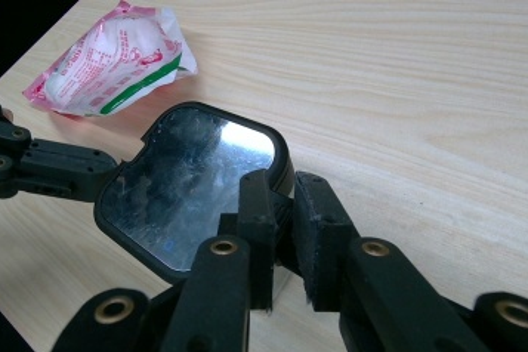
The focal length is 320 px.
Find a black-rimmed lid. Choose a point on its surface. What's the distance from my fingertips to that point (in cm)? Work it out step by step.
Where the fingertips would meet: pixel (277, 202), depth ≈ 11.2 cm
Black-rimmed lid: pixel (184, 184), depth ≈ 12.1 cm
Forward = object depth − fingertip depth = 12.1 − 11.2 = 0.9 cm
Right of the fingertips ≈ -3.4 cm
Down from the fingertips ≈ -0.6 cm
Total distance = √(forward² + right² + down²) = √(0.9² + (-3.4)² + (-0.6)²) = 3.6 cm
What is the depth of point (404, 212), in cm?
18.6
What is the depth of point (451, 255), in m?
0.169
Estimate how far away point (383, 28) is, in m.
0.261
